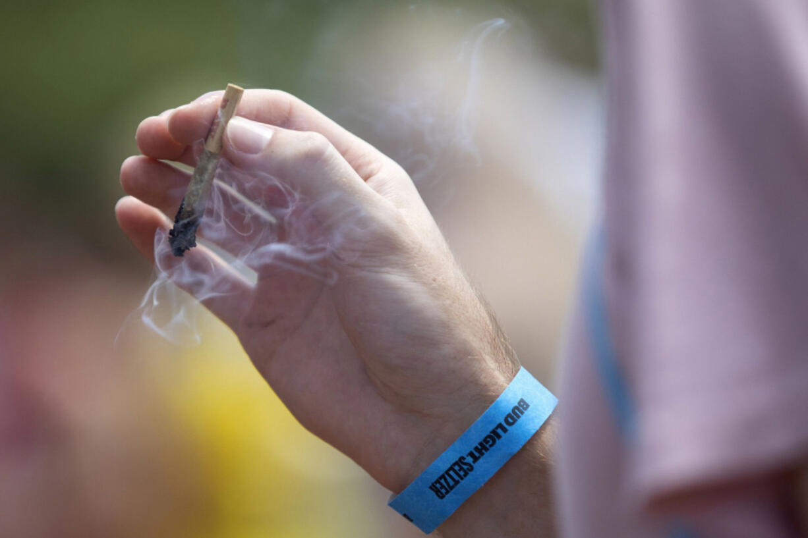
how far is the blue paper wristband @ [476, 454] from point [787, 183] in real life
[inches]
6.6in

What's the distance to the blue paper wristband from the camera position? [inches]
12.0in

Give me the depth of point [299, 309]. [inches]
13.6in

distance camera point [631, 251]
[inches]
6.5in

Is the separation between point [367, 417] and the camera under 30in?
yes

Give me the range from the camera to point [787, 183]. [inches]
6.4in

